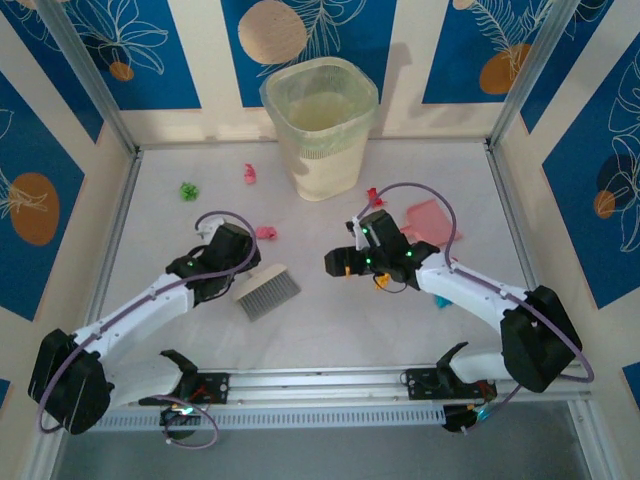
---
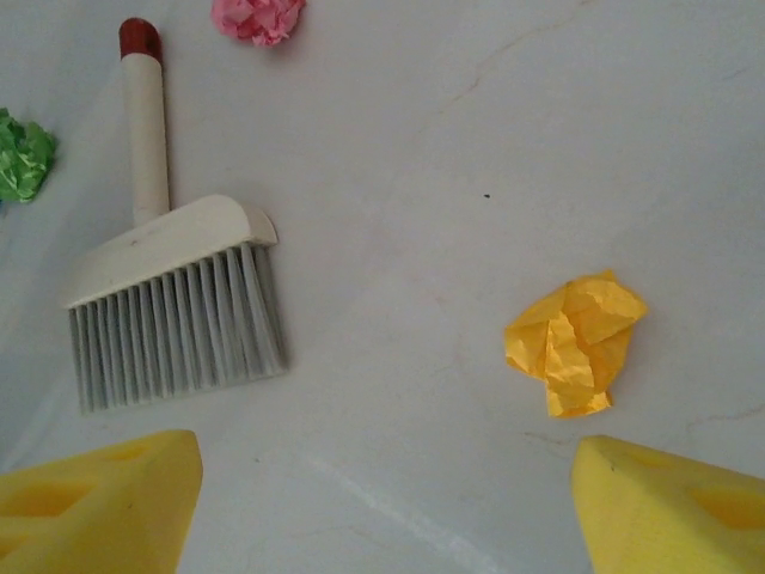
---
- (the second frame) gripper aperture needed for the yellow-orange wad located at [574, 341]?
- 2 inches
